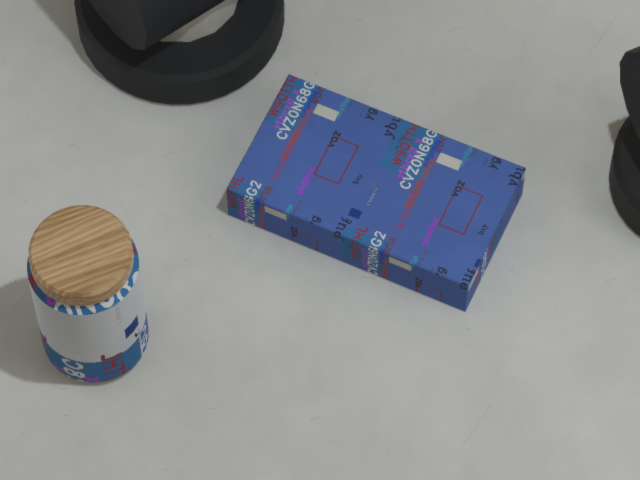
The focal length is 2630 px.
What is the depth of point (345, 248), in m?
1.668
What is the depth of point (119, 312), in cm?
157.1
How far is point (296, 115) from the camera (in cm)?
169.4
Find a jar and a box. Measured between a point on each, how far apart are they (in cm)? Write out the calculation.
Jar: at (88, 293), depth ≈ 154.1 cm
Box: at (376, 192), depth ≈ 166.8 cm
Offset in the image plane ≈ 18.2 cm
Depth offset = 166.8 − 154.1 = 12.7 cm
Distance = √(offset in the image plane² + depth offset²) = √(18.2² + 12.7²) = 22.2 cm
